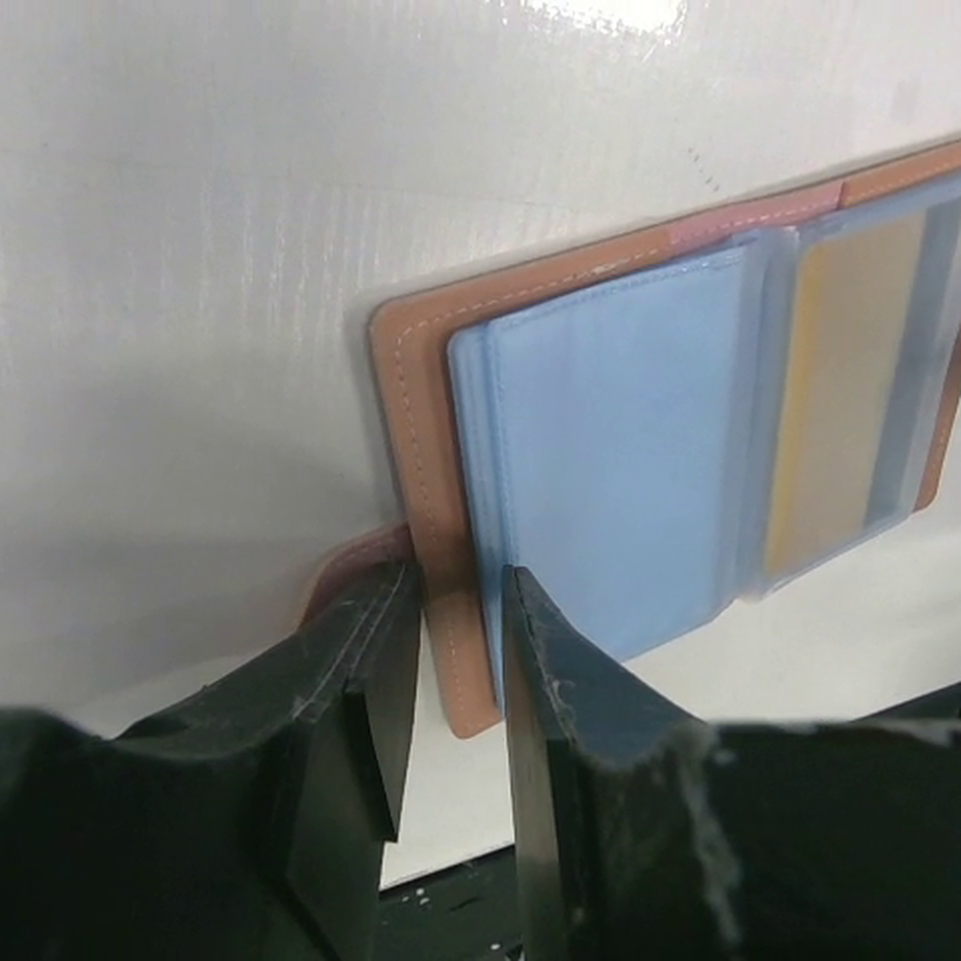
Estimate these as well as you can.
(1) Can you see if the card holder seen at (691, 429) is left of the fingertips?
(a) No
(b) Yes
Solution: (a) No
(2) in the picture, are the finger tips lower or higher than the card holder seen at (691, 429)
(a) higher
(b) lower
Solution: (b) lower
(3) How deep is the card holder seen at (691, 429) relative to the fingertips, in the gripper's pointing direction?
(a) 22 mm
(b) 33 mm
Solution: (b) 33 mm
